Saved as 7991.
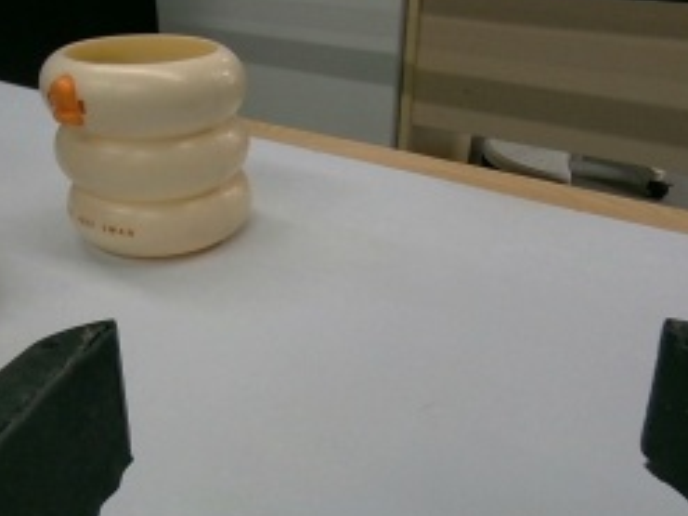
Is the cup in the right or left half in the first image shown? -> left
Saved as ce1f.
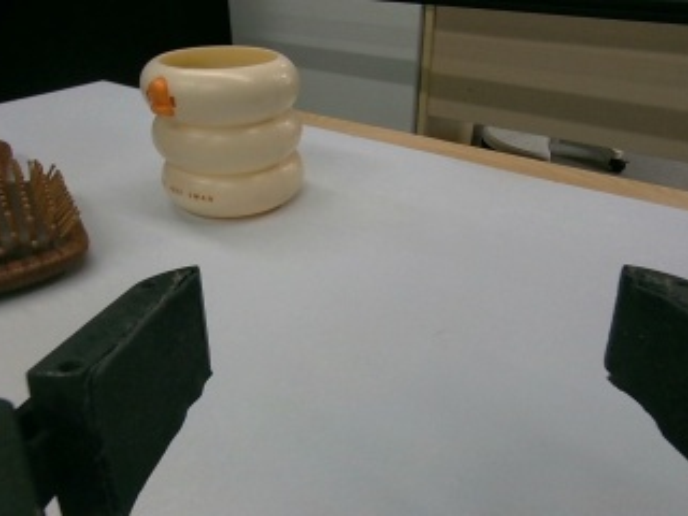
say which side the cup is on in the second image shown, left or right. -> left
